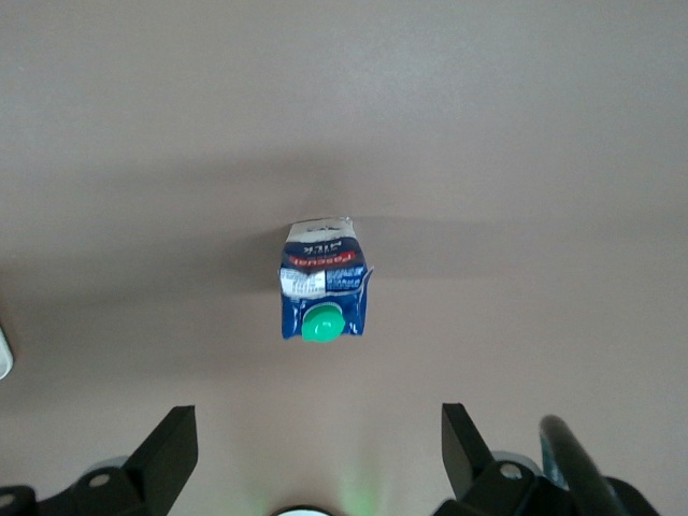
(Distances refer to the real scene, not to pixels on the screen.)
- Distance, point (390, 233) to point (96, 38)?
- 15.4 inches
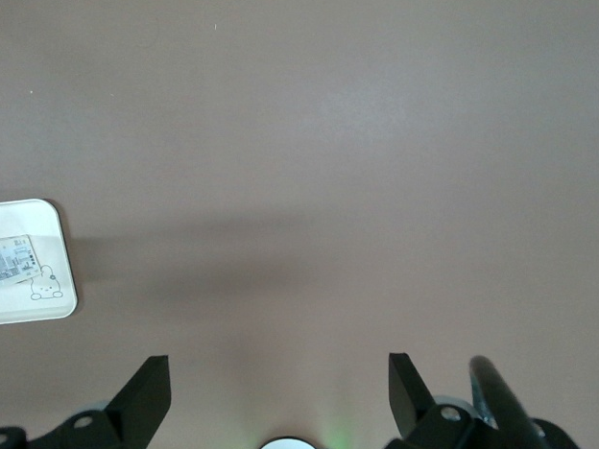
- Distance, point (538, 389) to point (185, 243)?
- 28.1 inches
